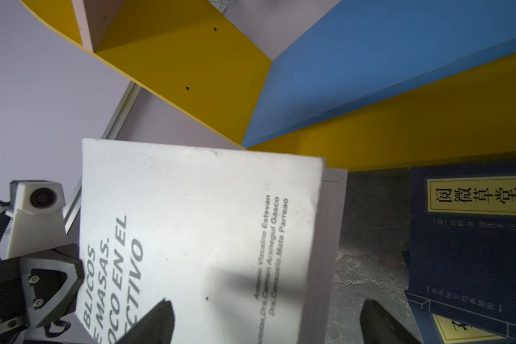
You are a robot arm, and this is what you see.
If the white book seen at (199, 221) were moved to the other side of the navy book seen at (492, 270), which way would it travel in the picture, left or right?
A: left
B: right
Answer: B
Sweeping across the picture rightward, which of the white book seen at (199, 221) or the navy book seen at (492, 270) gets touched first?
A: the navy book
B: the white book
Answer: B
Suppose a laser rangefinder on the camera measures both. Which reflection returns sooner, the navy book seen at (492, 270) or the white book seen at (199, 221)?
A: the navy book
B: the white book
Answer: B
